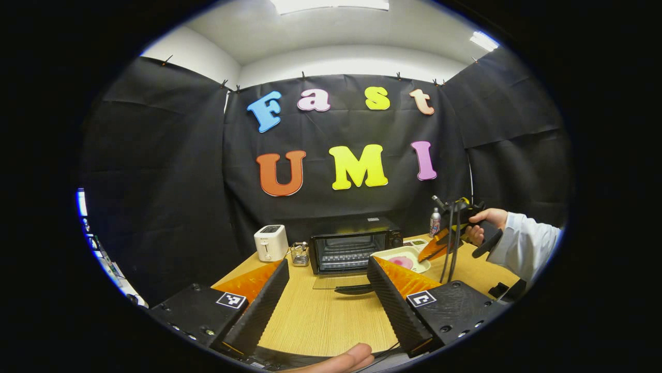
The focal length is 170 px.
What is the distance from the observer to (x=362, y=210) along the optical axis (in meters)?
0.951

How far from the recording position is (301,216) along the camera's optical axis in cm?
95.6

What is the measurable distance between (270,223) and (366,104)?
1076mm

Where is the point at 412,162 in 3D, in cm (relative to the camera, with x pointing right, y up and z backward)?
(52.9, 19.5, -94.1)

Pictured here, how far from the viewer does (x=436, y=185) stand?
939 millimetres

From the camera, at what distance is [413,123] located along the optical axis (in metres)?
0.965

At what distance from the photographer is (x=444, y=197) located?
0.930 meters

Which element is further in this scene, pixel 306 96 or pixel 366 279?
pixel 306 96

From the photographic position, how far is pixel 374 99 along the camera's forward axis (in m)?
0.970

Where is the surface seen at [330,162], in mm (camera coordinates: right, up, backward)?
(5, 183, -972)

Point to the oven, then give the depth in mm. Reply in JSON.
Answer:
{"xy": [356, 250], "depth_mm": 665}

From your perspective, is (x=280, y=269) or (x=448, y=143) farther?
(x=448, y=143)

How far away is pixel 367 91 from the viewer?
37.94 inches

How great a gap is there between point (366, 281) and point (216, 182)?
0.984 meters

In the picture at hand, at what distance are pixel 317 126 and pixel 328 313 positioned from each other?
1.053 metres

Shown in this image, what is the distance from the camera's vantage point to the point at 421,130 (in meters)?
0.959

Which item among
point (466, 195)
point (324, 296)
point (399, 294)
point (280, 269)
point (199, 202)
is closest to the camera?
point (399, 294)

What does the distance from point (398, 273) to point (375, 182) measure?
0.894 meters
